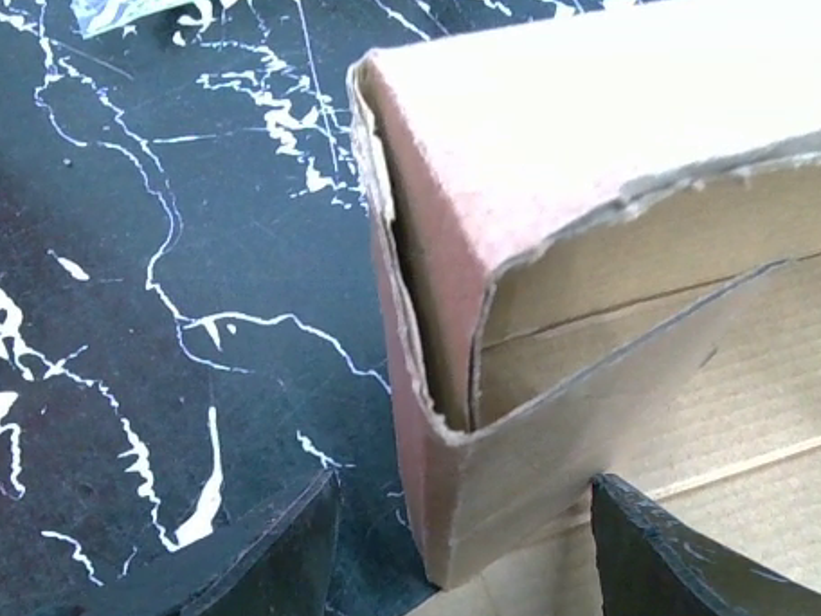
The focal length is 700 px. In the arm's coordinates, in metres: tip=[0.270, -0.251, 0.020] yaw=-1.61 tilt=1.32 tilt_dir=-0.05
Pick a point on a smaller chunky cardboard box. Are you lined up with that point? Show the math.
Smaller chunky cardboard box: pixel (566, 128)
Spot straight below the gripper: (461, 492)
Error right in the picture ≈ 0.008 m
Error up in the picture ≈ 0.015 m
Picture right, in the arm's axes = (cos(yaw), sin(yaw)) = (cos(-1.61), sin(-1.61)) = (-0.039, -0.999)
Picture up, in the arm's axes = (-sin(yaw), cos(yaw)) = (0.999, -0.039)
Move = error right × picture right + error up × picture up = 0.008 × (-0.039, -0.999) + 0.015 × (0.999, -0.039) = (0.015, -0.009) m
Goal = tip + move = (0.270, -0.251) + (0.015, -0.009) = (0.285, -0.260) m
Distance to move = √(0.015² + (-0.009)²) = 0.017 m
Lined up (within 0.02 m)? 0.017 < 0.02, so yes
